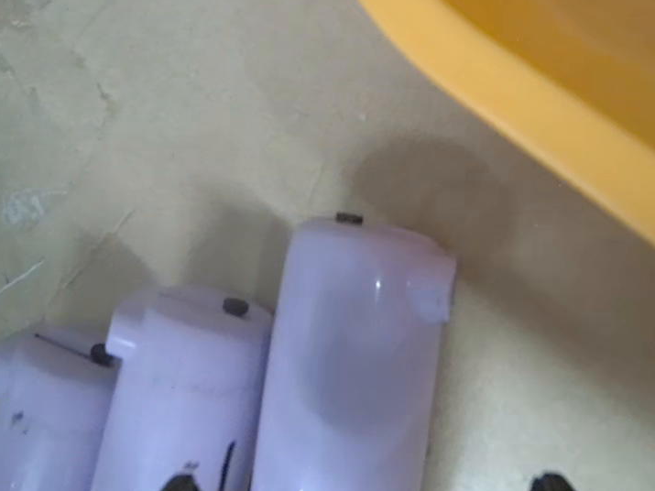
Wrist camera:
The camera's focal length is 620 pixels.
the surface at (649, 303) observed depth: 13.3 centimetres
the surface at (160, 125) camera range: 18.4 centimetres
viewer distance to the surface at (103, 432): 16.8 centimetres
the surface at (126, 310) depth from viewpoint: 15.2 centimetres
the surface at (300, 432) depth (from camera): 13.3 centimetres
